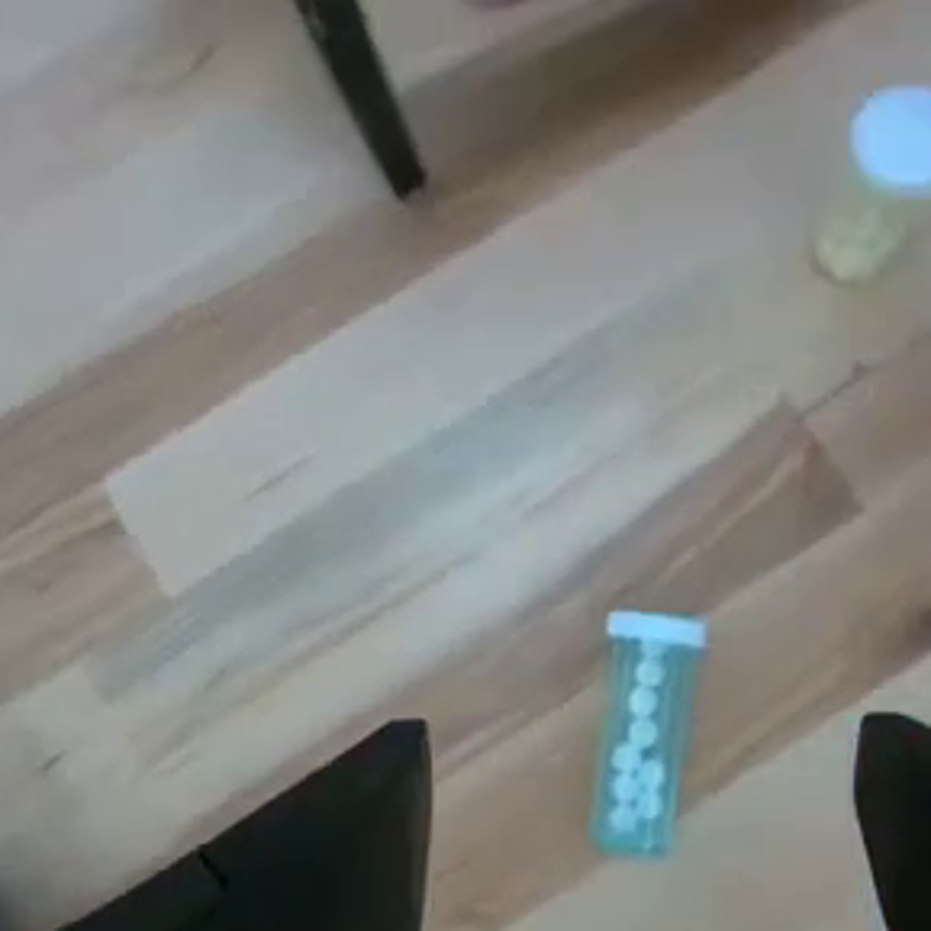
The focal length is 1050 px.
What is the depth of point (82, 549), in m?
0.312
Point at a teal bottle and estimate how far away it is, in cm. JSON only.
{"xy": [642, 732], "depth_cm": 28.1}
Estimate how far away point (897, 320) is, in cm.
30.8
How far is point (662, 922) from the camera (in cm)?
28.7
